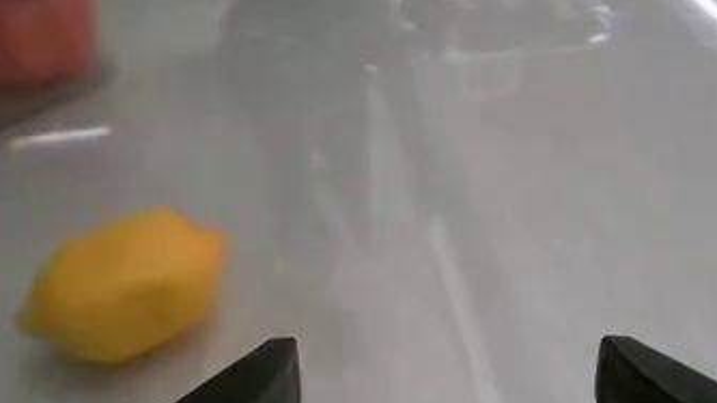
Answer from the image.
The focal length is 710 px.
Input: How far the fingers are from the yellow lemon-shaped fruit seen at column 125, row 289?
Output: 0.167 m
